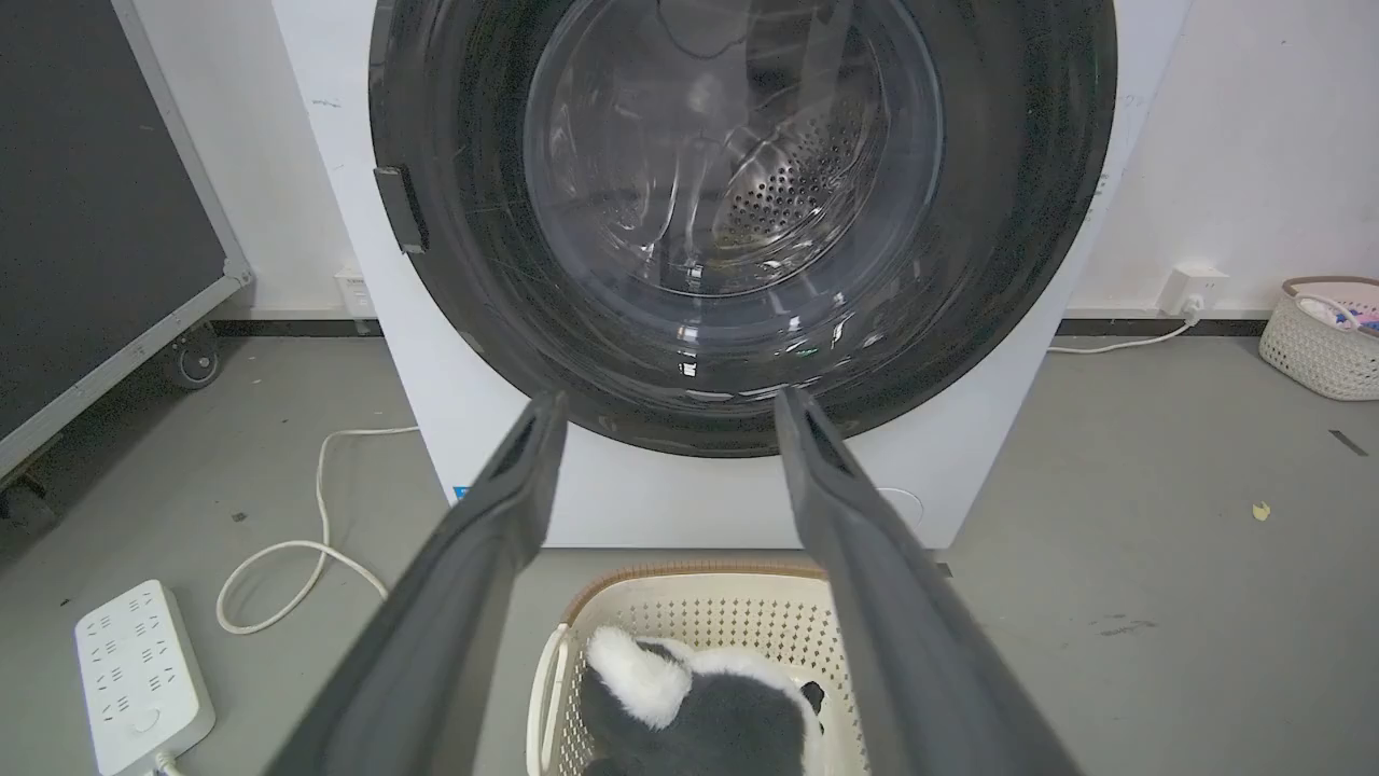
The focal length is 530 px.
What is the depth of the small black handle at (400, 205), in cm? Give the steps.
Real span ≈ 6.0 cm
Edges: (387, 167), (417, 252)
Apparent span = √((417 - 387)² + (252 - 167)²) = 90 px
Distance from the camera = focal length · real span / apparent span = 530 · 6.0 / 90 = 35.3 cm
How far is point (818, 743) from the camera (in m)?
0.415
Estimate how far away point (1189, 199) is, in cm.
91.7
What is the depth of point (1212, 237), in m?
0.959
